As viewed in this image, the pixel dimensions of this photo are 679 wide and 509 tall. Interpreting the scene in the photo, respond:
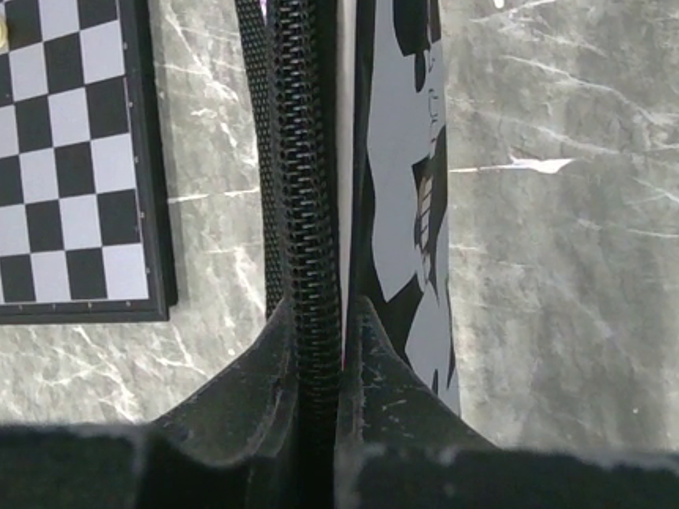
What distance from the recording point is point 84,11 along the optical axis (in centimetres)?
44.7

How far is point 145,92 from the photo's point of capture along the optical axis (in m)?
0.43

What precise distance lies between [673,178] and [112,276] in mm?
343

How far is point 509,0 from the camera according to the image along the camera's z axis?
13.23 inches

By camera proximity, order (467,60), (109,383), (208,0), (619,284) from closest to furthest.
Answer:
(619,284)
(467,60)
(208,0)
(109,383)

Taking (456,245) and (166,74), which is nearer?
(456,245)

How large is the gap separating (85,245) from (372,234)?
375 mm

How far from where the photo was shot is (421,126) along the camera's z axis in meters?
0.16

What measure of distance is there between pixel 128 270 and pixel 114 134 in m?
0.09

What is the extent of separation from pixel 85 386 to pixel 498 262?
1.061 feet

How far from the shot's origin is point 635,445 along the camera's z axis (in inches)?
12.96

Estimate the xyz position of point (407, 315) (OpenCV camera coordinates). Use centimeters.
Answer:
(1.6, 1.4, 15.6)

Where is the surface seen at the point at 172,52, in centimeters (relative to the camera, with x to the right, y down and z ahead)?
(-10.8, -13.1, 44.1)

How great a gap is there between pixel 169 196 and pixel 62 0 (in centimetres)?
15.1

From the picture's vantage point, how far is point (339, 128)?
0.10 metres

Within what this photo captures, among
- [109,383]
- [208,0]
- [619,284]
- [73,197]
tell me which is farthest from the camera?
[109,383]

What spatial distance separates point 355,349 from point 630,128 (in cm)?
25.9

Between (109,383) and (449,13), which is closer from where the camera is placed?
(449,13)

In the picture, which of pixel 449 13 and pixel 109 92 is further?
pixel 109 92

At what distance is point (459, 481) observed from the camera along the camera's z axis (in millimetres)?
33

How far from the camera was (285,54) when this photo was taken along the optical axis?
9.2cm

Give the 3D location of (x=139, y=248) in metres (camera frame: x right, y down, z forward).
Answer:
(-0.128, -0.004, 0.443)

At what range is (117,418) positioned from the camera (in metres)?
0.50
